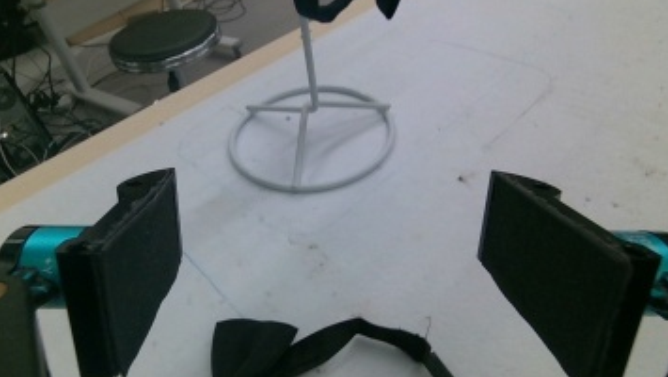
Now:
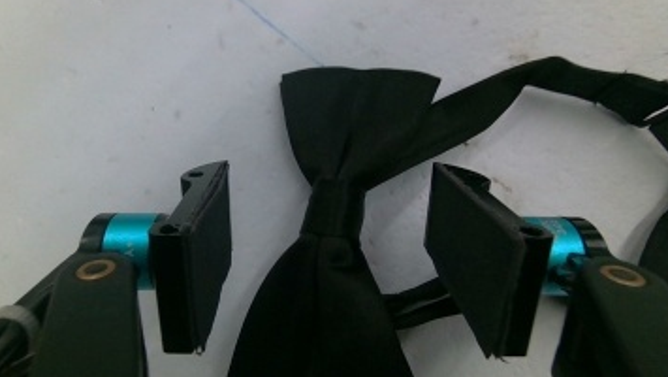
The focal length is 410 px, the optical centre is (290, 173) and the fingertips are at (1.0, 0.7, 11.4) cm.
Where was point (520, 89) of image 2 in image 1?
[352, 335]
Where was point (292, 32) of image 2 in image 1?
[230, 297]
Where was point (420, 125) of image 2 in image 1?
[284, 355]
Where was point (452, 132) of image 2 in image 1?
[307, 361]
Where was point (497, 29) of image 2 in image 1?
[346, 298]
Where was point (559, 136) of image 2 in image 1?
[376, 369]
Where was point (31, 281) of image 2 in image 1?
out of view
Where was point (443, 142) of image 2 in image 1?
[300, 367]
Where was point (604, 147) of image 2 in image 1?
out of view
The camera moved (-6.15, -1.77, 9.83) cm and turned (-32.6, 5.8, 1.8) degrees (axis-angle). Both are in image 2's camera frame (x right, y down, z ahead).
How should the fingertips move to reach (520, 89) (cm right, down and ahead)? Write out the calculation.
Match in image 1: (352, 335)
Lens distortion: small
Corrected for the turn = (352, 335) rotated by (32.6, -5.8, -1.8) degrees = (308, 91)
Shift in x = 308 - 520 = -212 px
Pixels from centre = 308 - 290 = 18 px
Depth = (focal length * move right - pixels from centre * move ahead) / shift = (410 * (-6.15) - 18 * 9.83) / (-212) = (-2521.5 - 176.94) / (-212) = -2698.44 / (-212) = 12.7 cm
Right of the camera = (x - centre x) * depth / focal length = (520 - 290) * 12.7 / 410 = 7.1 cm
Down from the camera = (y - centre y) * depth / focal length = (89 - 173) * 12.7 / 410 = -2.6 cm
Offset = (right, down, depth) - fingertips = (7.1, -2.6, 12.7) - (1.0, 0.7, 11.4) = (6.1, -3.3, 1.3) cm
Between the fingers? no
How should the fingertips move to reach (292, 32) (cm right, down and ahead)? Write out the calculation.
Match in image 1: (230, 297)
Lens distortion: small
Corrected for the turn = (230, 297) rotated by (32.6, -5.8, -1.8) degrees = (187, 60)
Shift in x = 187 - 292 = -105 px
Pixels from centre = 187 - 290 = -103 px
Depth = (focal length * move right - pixels from centre * move ahead) / shift = (410 * (-6.15) - (-103) * 9.83) / (-105) = (-2521.5 - (-1012.49)) / (-105) = -1509.01 / (-105) = 14.4 cm
Right of the camera = (x - centre x) * depth / focal length = (292 - 290) * 14.4 / 410 = 0.1 cm
Down from the camera = (y - centre y) * depth / focal length = (32 - 173) * 14.4 / 410 = -5.0 cm
Offset = (right, down, depth) - fingertips = (0.1, -5.0, 14.4) - (1.0, 0.7, 11.4) = (-0.9, -5.7, 3.0) cm
Between the fingers? no
